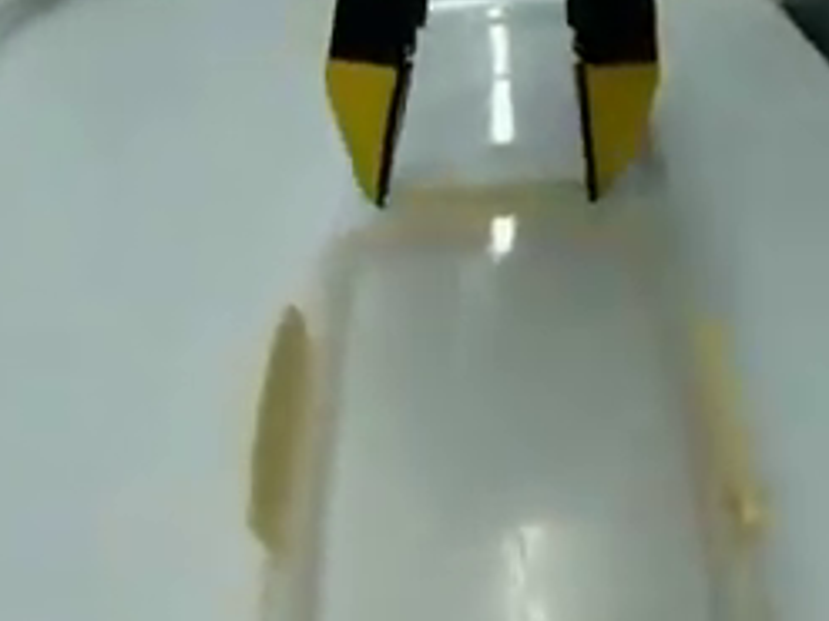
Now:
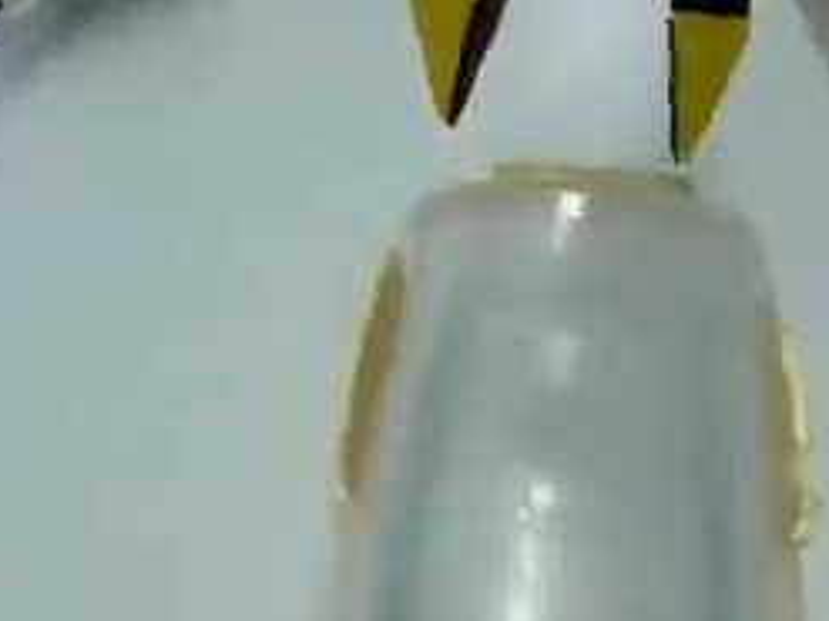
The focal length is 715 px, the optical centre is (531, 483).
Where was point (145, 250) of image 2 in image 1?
[169, 43]
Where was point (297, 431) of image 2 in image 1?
[308, 67]
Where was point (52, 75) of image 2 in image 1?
[49, 16]
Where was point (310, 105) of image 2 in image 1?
out of view
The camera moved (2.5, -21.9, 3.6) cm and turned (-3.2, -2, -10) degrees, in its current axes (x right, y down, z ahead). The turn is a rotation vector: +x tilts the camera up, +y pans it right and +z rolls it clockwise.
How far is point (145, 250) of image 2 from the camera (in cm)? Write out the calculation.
In image 1: (169, 43)
Lens distortion: too large to triangulate
Depth ≈ 30.0 cm
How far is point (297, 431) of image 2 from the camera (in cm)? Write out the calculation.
In image 1: (308, 67)
Lens distortion: too large to triangulate
Depth ≈ 25.3 cm
